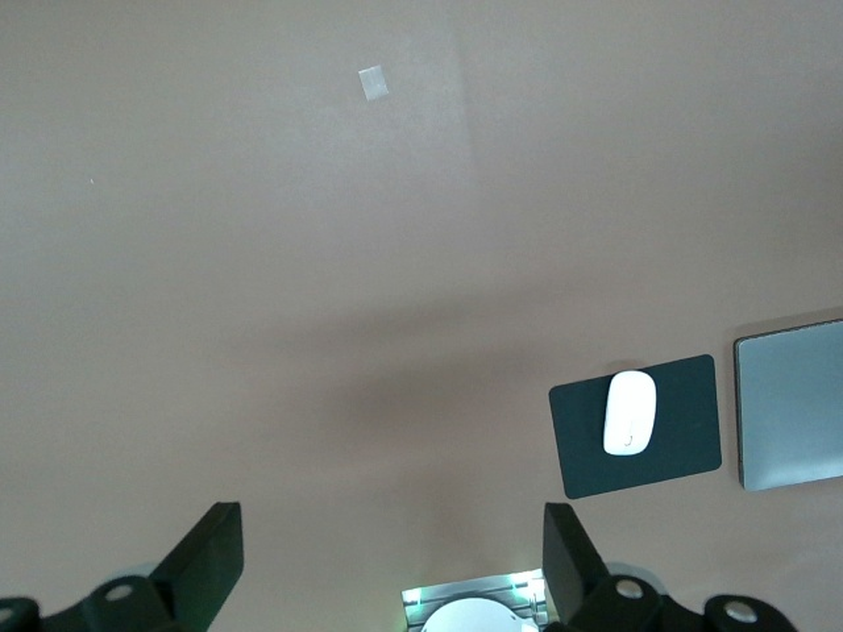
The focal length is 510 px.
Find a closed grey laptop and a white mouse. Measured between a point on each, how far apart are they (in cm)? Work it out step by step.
Closed grey laptop: pixel (790, 400), depth ≈ 63.0 cm
White mouse: pixel (630, 414), depth ≈ 61.8 cm
Offset in the image plane ≈ 20.7 cm
Depth offset = 63.0 − 61.8 = 1.2 cm
Distance = √(offset in the image plane² + depth offset²) = √(20.7² + 1.2²) = 20.7 cm
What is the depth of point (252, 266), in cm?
58.4
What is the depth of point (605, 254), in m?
0.588
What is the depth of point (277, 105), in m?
0.542
